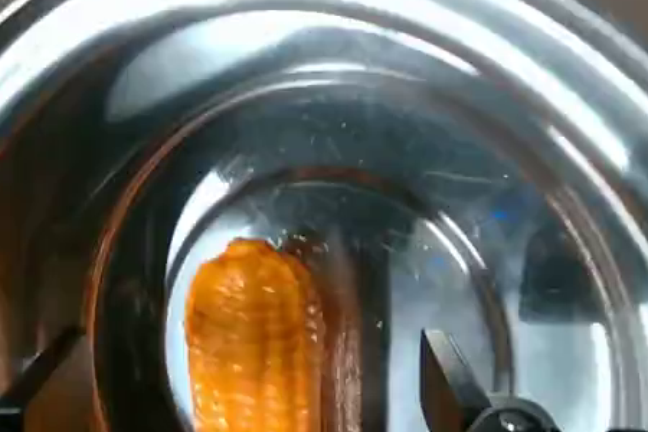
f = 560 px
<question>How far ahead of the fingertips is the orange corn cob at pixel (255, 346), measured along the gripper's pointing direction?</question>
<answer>roughly 0.011 meters</answer>
